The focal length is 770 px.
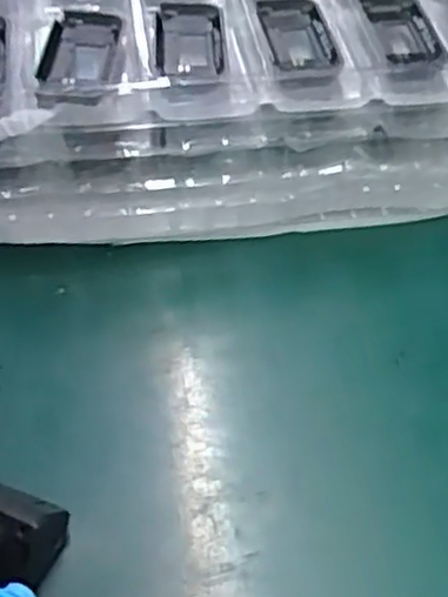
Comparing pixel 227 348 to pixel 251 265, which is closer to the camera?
pixel 227 348

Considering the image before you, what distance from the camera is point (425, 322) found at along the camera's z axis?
42.7cm

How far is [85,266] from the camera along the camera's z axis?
45.8 centimetres

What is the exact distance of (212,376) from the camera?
40.5 cm

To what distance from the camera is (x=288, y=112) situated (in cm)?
40.5

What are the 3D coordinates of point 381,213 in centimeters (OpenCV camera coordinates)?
(10.0, -5.4, 47.6)

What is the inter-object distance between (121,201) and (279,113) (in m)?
0.102

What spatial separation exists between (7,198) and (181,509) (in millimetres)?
187

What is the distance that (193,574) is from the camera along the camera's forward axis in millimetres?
339

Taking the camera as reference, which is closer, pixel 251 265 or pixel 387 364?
pixel 387 364

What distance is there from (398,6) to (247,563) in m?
0.327

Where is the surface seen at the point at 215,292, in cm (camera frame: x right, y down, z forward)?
(-0.4, -0.4, 44.6)

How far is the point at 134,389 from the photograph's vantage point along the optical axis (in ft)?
1.310

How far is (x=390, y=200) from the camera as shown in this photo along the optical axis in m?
0.470

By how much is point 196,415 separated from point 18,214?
5.96 inches

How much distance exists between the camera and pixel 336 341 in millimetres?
412

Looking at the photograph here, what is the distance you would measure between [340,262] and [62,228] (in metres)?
0.161

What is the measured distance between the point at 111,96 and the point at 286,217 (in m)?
0.134

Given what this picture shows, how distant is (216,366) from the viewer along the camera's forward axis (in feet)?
1.343

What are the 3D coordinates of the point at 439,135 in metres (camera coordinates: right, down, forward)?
(0.127, -0.096, 0.444)
